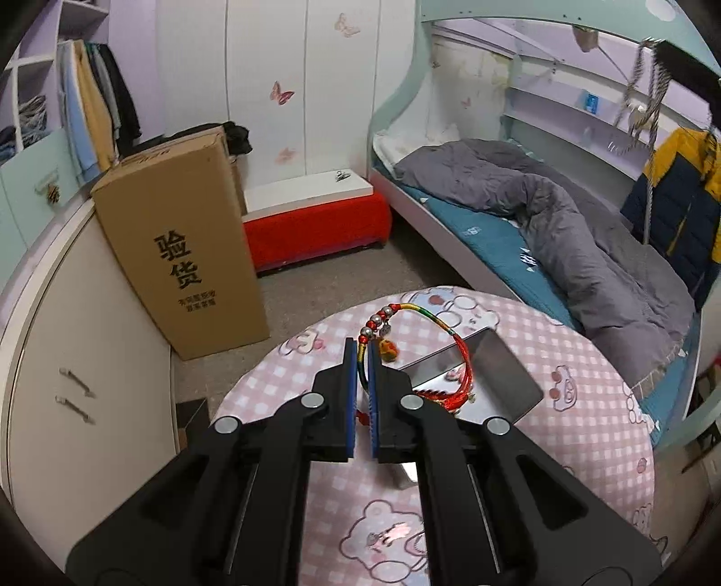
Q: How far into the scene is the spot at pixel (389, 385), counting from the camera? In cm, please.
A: It's 9.0cm away.
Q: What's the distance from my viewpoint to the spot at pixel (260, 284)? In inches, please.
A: The camera is 53.8in from the spot at pixel (260, 284).
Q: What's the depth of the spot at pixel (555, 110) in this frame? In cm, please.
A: It's roughly 125.7cm from the lens.
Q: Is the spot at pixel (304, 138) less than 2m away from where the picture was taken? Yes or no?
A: yes
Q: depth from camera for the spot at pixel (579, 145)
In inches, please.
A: It's roughly 46.8in from the lens.
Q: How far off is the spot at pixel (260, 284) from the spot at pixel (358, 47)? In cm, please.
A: I'd say 136.0cm.
